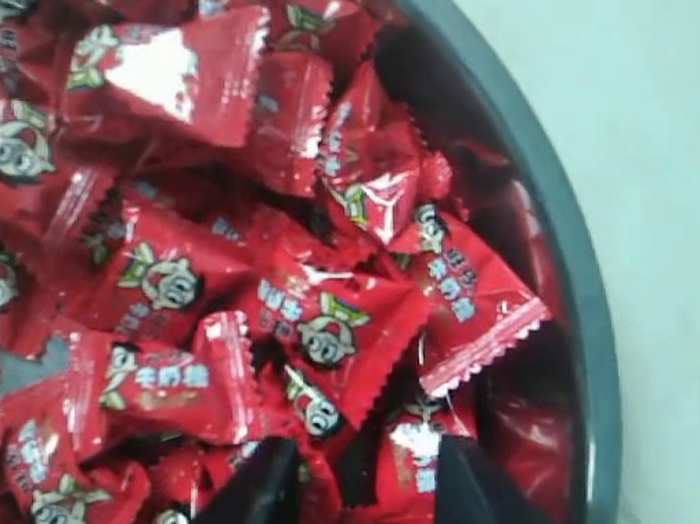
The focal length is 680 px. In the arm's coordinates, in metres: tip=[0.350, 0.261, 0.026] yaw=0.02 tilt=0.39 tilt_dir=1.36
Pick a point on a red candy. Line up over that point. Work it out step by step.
Red candy: at (204, 61)
Where the gripper would land: (353, 448)
Error right in the image ≈ -0.030 m
Error up in the image ≈ 0.076 m
Image right, in the arm's axes = (cos(yaw), sin(yaw)) = (cos(0.02), sin(0.02)) = (1.000, 0.020)
Image up, in the arm's axes = (-sin(yaw), cos(yaw)) = (-0.020, 1.000)
Move = error right × image right + error up × image up = -0.030 × (1.000, 0.020) + 0.076 × (-0.020, 1.000) = (-0.032, 0.075) m
Goal = tip + move = (0.350, 0.261) + (-0.032, 0.075) = (0.318, 0.336) m
Length of the move = √((-0.032)² + 0.075²) = 0.082 m
Already lined up (within 0.02 m)? 0.082 ≥ 0.02, so no
